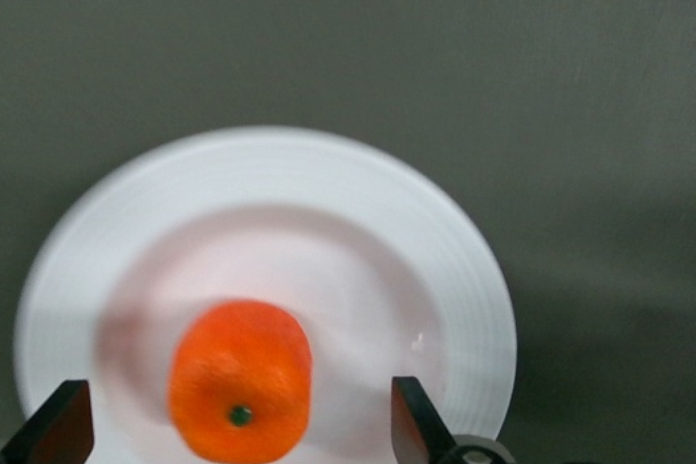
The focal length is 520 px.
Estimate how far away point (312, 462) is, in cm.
27.5
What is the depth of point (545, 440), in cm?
28.6
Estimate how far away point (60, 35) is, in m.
0.23
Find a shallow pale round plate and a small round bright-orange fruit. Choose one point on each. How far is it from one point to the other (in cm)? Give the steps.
Shallow pale round plate: at (450, 279), depth ≈ 23.6 cm
Small round bright-orange fruit: at (240, 382), depth ≈ 20.0 cm
Offset in the image plane ≈ 10.0 cm
Depth offset = 23.6 − 20.0 = 3.6 cm
Distance = √(offset in the image plane² + depth offset²) = √(10.0² + 3.6²) = 10.6 cm
